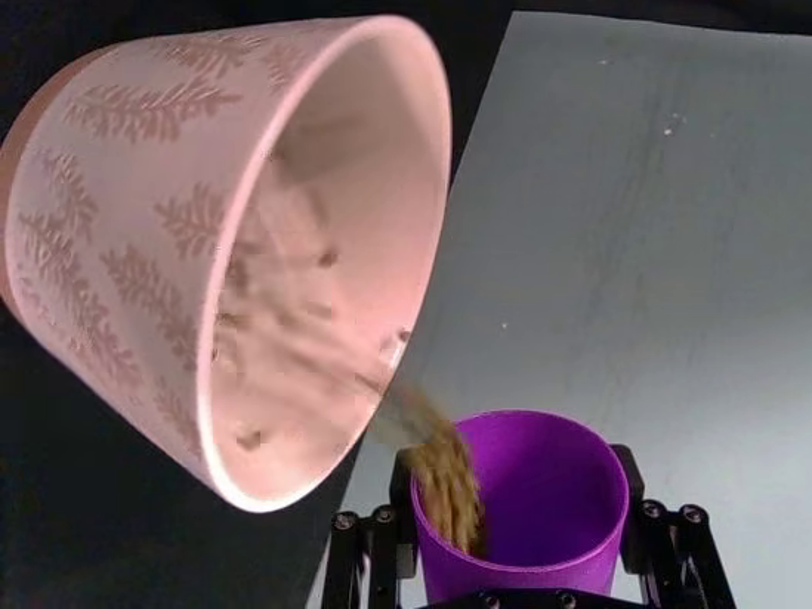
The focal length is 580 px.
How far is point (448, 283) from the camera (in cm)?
78.6
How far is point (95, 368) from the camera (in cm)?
12.9
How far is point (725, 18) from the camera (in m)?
0.748
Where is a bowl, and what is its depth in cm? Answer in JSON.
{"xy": [126, 182], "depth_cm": 11.4}
